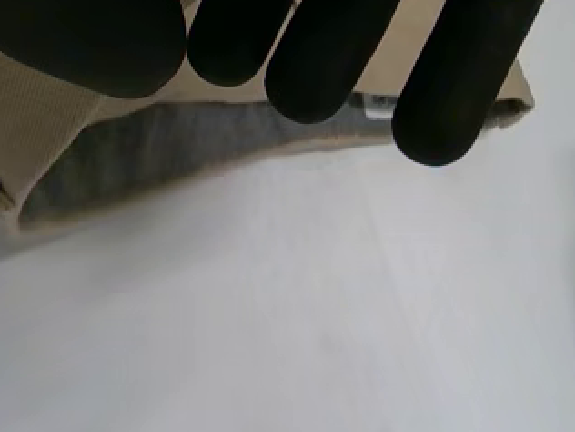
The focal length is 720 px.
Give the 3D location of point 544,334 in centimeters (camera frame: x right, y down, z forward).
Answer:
(12.9, 5.8, 38.2)

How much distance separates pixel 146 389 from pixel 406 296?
13.3 centimetres

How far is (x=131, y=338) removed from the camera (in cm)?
21.4

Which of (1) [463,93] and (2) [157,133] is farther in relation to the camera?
(2) [157,133]

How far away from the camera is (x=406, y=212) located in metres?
0.323

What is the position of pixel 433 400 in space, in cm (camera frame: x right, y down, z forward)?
(5.9, 7.4, 30.8)

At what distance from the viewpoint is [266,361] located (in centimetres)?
24.9

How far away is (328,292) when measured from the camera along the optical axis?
0.910 feet

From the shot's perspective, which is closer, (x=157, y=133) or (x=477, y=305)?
(x=157, y=133)

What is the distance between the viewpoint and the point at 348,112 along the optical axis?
1.010 feet

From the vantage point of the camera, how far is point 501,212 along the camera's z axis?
37.9cm

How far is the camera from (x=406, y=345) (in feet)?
0.994

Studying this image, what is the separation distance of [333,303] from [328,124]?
0.073 meters

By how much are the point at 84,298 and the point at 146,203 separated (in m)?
0.037

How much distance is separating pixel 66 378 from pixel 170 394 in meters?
0.035

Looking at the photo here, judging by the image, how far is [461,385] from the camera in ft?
1.060

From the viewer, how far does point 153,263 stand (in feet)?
0.736

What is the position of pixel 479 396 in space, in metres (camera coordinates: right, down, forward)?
(0.083, 0.078, 0.331)

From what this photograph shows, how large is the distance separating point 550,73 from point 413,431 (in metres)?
0.267

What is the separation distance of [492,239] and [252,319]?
16.5 cm

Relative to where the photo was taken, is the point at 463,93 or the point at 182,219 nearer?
the point at 463,93

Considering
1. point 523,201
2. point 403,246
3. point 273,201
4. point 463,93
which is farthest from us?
point 523,201

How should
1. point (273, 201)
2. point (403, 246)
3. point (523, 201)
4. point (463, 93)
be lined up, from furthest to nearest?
1. point (523, 201)
2. point (403, 246)
3. point (273, 201)
4. point (463, 93)
